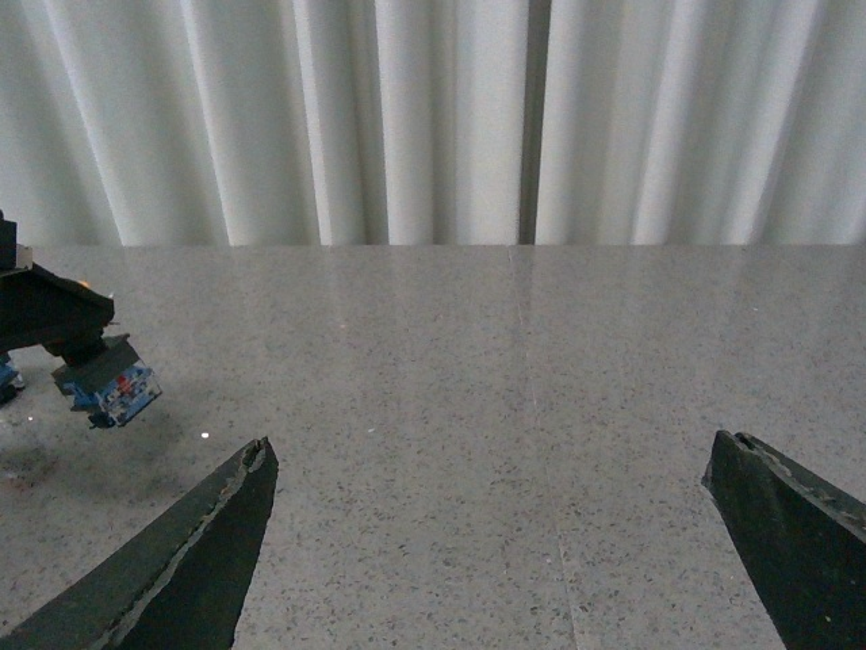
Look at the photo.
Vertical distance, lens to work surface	23.0 centimeters.
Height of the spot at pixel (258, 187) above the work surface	6.2 centimeters.
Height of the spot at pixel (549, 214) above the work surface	3.4 centimeters.
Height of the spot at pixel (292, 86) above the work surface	16.9 centimeters.
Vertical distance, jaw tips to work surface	16.0 centimeters.
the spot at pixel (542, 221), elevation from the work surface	2.6 centimeters.
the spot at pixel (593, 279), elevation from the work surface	0.0 centimeters.
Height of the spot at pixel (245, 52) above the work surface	20.4 centimeters.
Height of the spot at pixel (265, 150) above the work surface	10.3 centimeters.
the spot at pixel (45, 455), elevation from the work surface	0.0 centimeters.
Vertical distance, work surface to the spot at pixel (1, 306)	12.4 centimeters.
